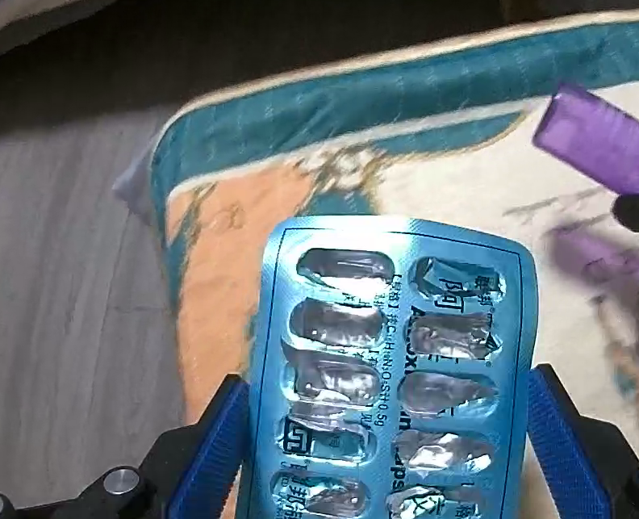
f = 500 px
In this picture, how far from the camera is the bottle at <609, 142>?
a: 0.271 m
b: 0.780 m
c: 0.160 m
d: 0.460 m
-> c
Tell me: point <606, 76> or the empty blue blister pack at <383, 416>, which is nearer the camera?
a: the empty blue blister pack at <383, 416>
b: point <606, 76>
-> a
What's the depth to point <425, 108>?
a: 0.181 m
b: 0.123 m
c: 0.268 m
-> c
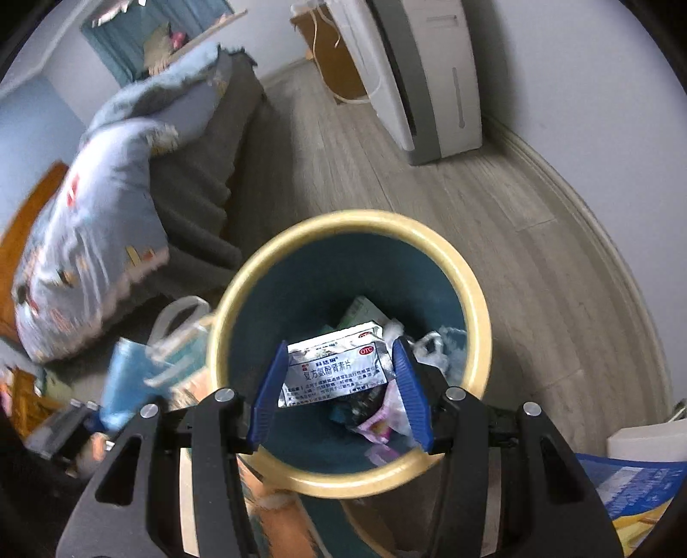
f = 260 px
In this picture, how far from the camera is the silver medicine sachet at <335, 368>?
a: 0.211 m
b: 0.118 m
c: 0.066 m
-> b
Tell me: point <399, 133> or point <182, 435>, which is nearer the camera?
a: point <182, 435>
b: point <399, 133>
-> a
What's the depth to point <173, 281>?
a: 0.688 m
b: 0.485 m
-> b
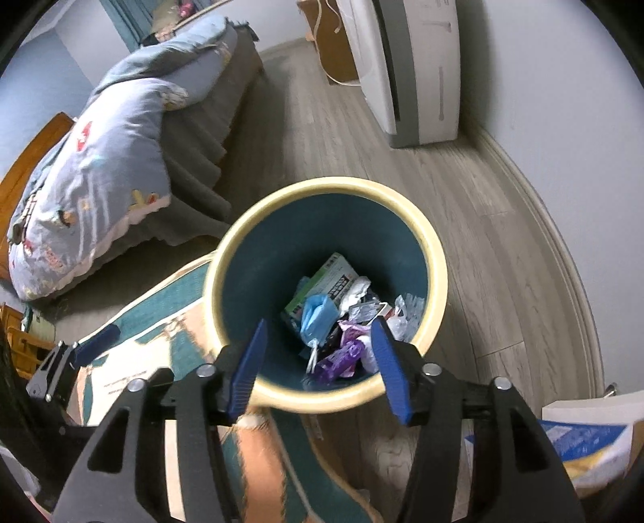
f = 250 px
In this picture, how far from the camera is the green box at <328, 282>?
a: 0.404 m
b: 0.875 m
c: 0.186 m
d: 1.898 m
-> a
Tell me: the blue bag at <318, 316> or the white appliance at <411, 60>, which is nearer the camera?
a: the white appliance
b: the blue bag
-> b
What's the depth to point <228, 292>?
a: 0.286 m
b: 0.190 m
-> a
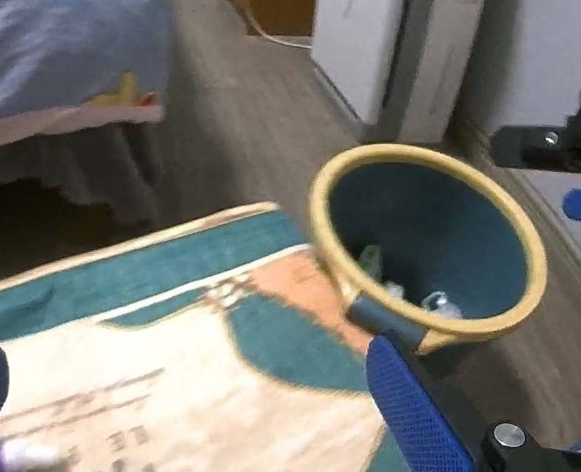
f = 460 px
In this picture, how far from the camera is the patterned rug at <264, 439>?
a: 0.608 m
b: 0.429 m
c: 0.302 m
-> c
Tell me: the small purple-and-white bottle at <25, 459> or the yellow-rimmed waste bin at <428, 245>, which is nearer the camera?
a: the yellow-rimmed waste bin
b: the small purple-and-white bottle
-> b
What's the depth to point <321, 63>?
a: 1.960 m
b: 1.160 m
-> b
